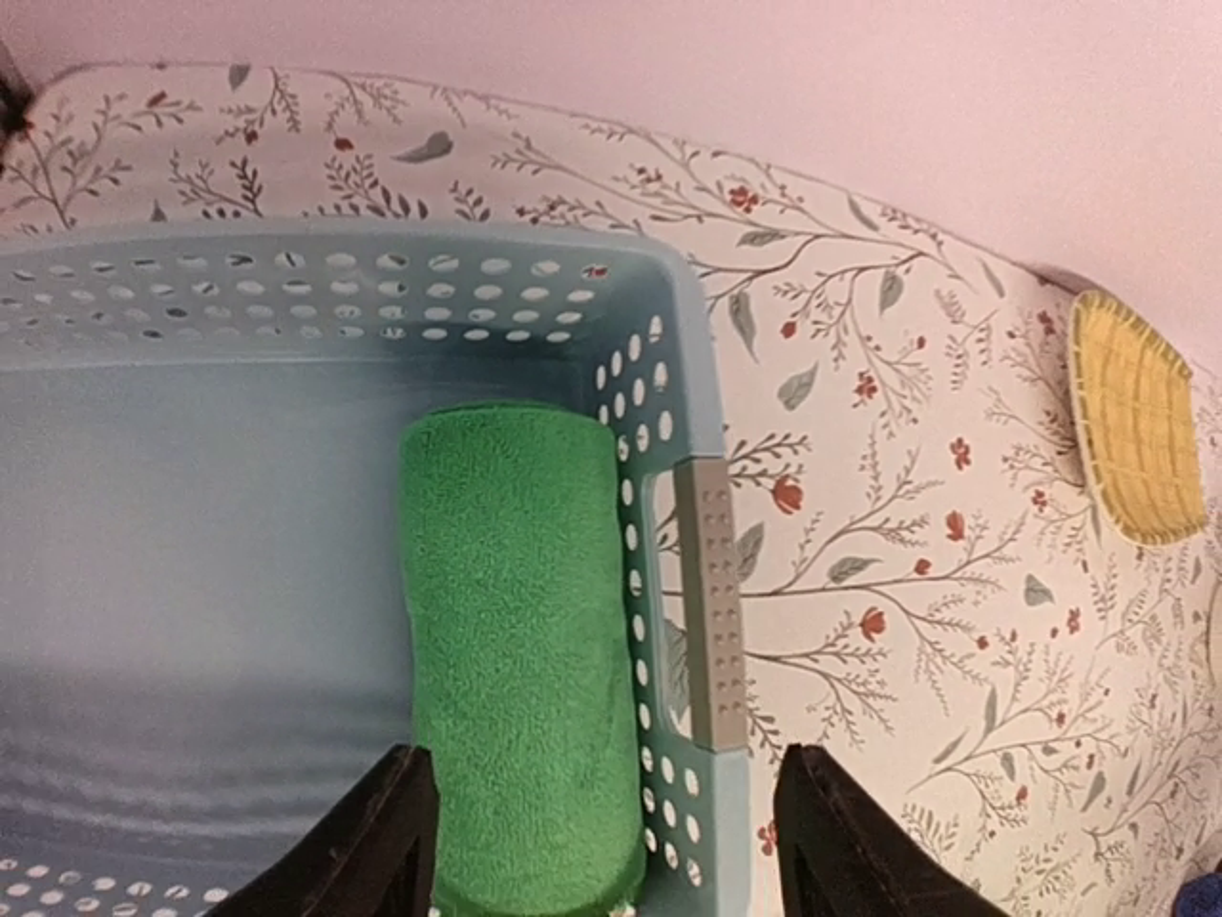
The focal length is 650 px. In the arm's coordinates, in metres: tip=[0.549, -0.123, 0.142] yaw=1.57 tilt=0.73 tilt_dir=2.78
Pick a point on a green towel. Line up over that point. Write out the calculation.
Green towel: pixel (506, 488)
Going straight down, the gripper lands at: (524, 706)
Offset right in the picture ≈ -0.005 m
Offset up in the picture ≈ 0.059 m
Picture right, in the arm's axes = (cos(yaw), sin(yaw)) = (cos(1.57), sin(1.57)) = (0.001, 1.000)
Picture up, in the arm's axes = (-sin(yaw), cos(yaw)) = (-1.000, 0.001)
Move = offset right · picture right + offset up · picture up = -0.005 · (0.001, 1.000) + 0.059 · (-1.000, 0.001) = (-0.059, -0.005) m
Goal = tip + move = (0.549, -0.123) + (-0.059, -0.005) = (0.490, -0.128) m
Length of the move = √((-0.059)² + (-0.005)²) = 0.059 m
Lined up to begin with (within 0.02 m)? 0.059 ≥ 0.02, so no
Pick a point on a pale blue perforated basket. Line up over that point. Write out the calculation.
Pale blue perforated basket: pixel (214, 386)
Going straight down, the gripper lands at: (524, 706)
Offset right in the picture ≈ -0.109 m
Offset up in the picture ≈ 0.100 m
Picture right, in the arm's axes = (cos(yaw), sin(yaw)) = (cos(1.57), sin(1.57)) = (0.001, 1.000)
Picture up, in the arm's axes = (-sin(yaw), cos(yaw)) = (-1.000, 0.001)
Move = offset right · picture right + offset up · picture up = -0.109 · (0.001, 1.000) + 0.100 · (-1.000, 0.001) = (-0.100, -0.109) m
Goal = tip + move = (0.549, -0.123) + (-0.100, -0.109) = (0.449, -0.232) m
Length of the move = √((-0.100)² + (-0.109)²) = 0.148 m
Lined up to begin with (within 0.02 m)? 0.148 ≥ 0.02, so no
